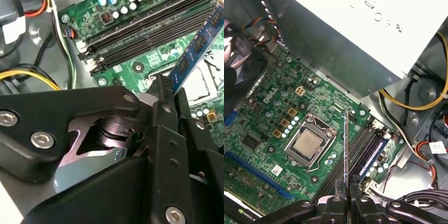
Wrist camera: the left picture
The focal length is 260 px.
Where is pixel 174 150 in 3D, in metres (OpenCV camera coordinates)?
(0.023, 0.014, 0.090)

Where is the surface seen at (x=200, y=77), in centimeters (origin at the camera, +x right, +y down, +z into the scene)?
(9.0, -3.5, 25.0)

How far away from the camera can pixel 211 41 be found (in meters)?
0.14

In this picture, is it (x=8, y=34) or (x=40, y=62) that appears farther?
(x=40, y=62)

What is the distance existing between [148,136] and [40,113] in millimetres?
43

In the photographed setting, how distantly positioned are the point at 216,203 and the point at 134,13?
7.69 inches

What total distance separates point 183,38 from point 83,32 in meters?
0.10

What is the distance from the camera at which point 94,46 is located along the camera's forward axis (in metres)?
0.25

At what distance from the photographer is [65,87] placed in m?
0.31

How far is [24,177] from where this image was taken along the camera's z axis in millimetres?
76

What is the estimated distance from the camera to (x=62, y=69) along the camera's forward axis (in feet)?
0.97

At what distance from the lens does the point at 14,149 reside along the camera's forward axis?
2.84 inches

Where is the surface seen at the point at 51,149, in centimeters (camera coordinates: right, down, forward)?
(-1.7, 1.1, 7.5)

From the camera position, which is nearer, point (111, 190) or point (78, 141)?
point (111, 190)

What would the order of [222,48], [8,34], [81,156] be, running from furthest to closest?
[222,48]
[8,34]
[81,156]

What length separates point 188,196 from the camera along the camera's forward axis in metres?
0.07

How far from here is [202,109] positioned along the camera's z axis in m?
0.27

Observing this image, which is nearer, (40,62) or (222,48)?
(222,48)

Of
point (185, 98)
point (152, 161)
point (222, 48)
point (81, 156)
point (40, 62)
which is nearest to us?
point (152, 161)

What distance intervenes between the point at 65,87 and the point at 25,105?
0.23m

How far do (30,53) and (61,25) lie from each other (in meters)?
0.06

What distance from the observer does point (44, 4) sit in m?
0.23

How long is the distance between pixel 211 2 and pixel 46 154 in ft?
0.68
